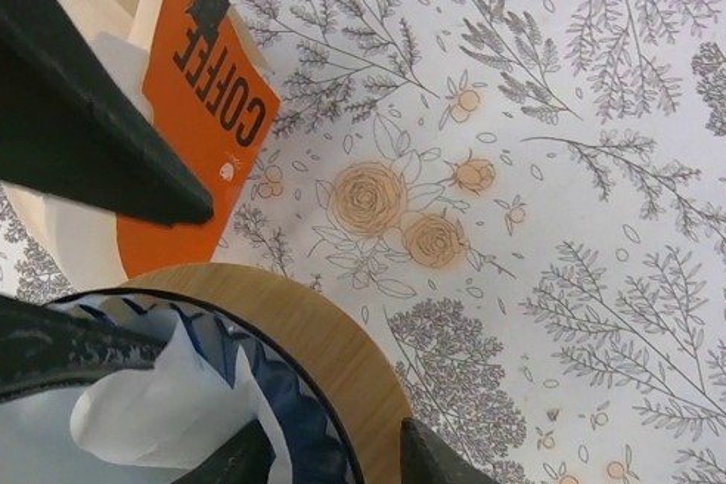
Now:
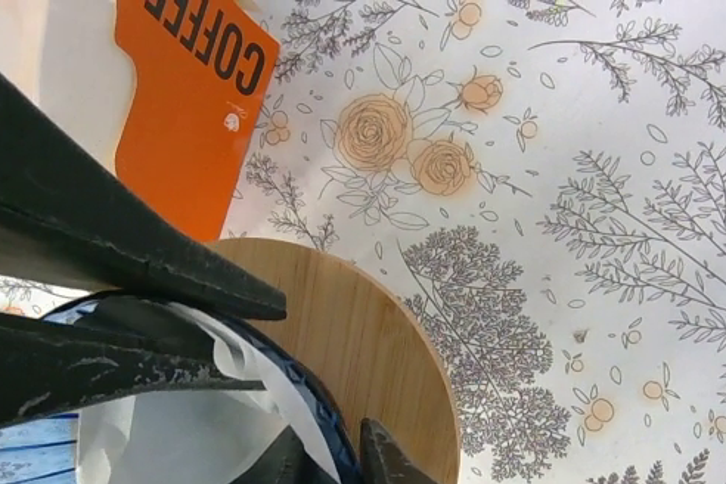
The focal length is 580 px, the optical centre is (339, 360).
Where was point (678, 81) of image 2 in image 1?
[651, 189]
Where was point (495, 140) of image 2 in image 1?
[484, 221]
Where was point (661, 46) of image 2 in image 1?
[639, 156]
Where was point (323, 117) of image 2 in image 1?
[319, 177]
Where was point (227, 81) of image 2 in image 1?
[229, 132]
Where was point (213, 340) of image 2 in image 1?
moved
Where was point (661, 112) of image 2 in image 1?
[636, 215]
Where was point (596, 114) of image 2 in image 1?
[579, 209]
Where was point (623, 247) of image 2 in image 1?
[596, 334]
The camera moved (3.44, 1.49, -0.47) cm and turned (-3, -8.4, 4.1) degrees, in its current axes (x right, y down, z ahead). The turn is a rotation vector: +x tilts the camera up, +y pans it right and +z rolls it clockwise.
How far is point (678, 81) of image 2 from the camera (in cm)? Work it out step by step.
Match in image 1: (651, 189)
Lens distortion: small
With the camera's turn undone = (651, 189) rotated by (3, 8.4, -4.1) degrees = (762, 109)
Parallax in x = 762 - 678 = 84 px
Pixels from centre = 762 - 339 = 423 px
Depth = (focal length · move right - pixels from centre · move ahead) / parallax = (580 · 3.44 - 423 · (-0.47)) / 84 = (1995.2 - (-198.81)) / 84 = 2194.01 / 84 = 26.1 cm
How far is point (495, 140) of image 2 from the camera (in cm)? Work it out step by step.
Match in image 1: (484, 221)
Lens distortion: small
With the camera's turn undone = (484, 221) rotated by (3, 8.4, -4.1) degrees = (569, 167)
Parallax in x = 569 - 495 = 74 px
Pixels from centre = 569 - 339 = 230 px
Depth = (focal length · move right - pixels from centre · move ahead) / parallax = (580 · 3.44 - 230 · (-0.47)) / 74 = (1995.2 - (-108.1)) / 74 = 2103.3 / 74 = 28.4 cm
